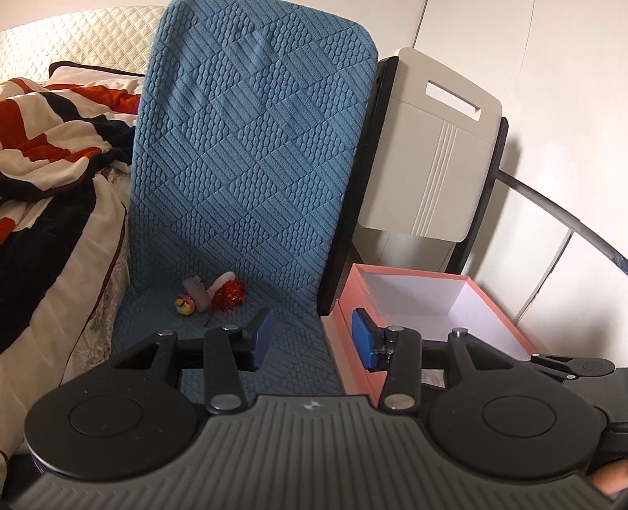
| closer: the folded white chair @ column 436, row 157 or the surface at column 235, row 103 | The surface at column 235, row 103. |
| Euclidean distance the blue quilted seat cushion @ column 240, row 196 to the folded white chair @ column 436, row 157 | 0.364 m. |
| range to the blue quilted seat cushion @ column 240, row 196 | 0.449 m. |
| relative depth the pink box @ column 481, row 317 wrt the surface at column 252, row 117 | 0.146 m. |
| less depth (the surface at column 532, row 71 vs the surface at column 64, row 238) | The surface at column 64, row 238. |
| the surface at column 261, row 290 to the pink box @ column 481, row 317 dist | 0.465 m. |
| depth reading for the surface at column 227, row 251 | 0.490 m. |
